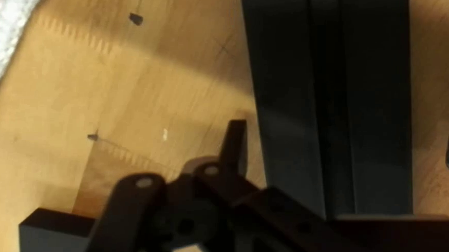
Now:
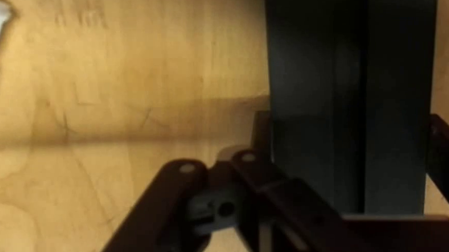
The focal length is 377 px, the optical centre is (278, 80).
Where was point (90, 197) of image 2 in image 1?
out of view
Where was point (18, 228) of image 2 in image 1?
out of view
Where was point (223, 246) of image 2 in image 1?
out of view
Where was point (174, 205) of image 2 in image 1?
on the gripper
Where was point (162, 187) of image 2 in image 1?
on the gripper
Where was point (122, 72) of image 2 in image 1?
out of view
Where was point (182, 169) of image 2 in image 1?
on the gripper
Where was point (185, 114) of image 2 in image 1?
out of view
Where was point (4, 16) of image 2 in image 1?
out of view
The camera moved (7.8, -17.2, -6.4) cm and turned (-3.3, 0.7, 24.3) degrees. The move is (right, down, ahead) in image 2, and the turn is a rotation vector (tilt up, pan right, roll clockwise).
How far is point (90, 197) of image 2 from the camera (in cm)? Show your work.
Match in image 1: out of view, so can't triangulate
Estimated depth ≈ 19.7 cm
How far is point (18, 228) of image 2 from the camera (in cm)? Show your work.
Match in image 1: out of view, so can't triangulate
Estimated depth ≈ 20.1 cm
